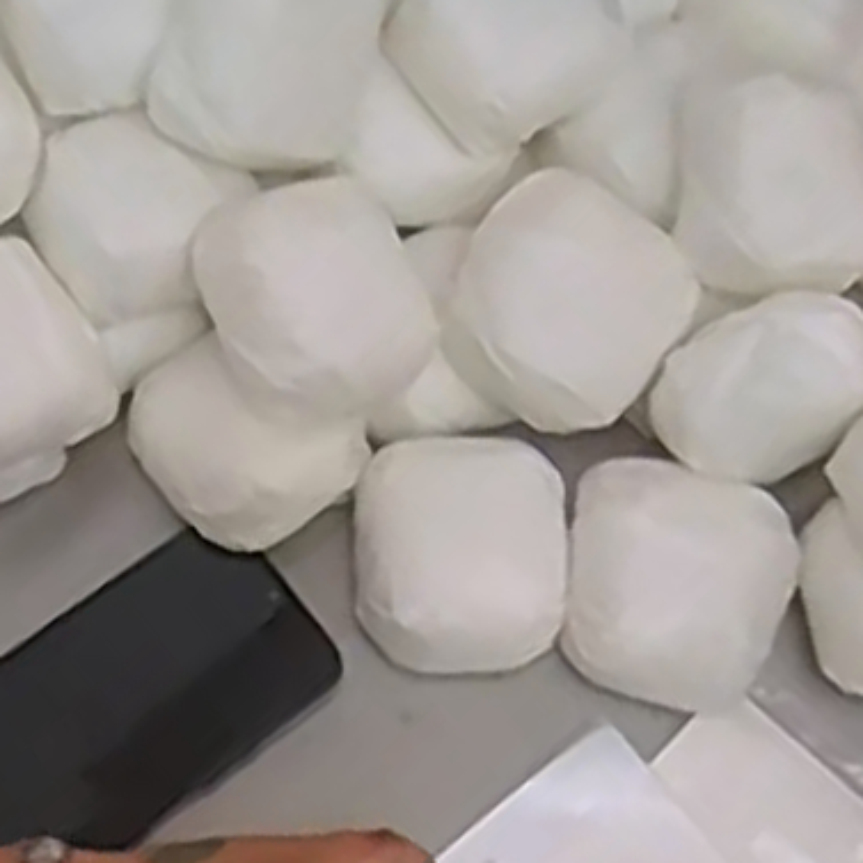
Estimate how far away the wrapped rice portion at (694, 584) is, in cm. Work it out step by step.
Edges: (678, 464), (678, 710)
Physical span ≈ 8.7 cm
Span in the image = 710 − 464 = 246 px
Focal length ≈ 1580 px
Depth = focal length × physical span / span in the image = 1580 × 8.7 / 246 = 55.9 cm
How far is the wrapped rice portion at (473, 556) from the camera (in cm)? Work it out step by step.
Edges: (457, 436), (457, 675)
Physical span ≈ 8.6 cm
Span in the image = 675 − 436 = 239 px
Depth = focal length × physical span / span in the image = 1580 × 8.6 / 239 = 56.9 cm
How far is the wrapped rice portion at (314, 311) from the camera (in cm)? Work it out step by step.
Edges: (271, 189), (362, 418)
Physical span ≈ 8.6 cm
Span in the image = √((362 − 271)² + (418 − 189)²) = 246 px
Depth = focal length × physical span / span in the image = 1580 × 8.6 / 246 = 55.2 cm
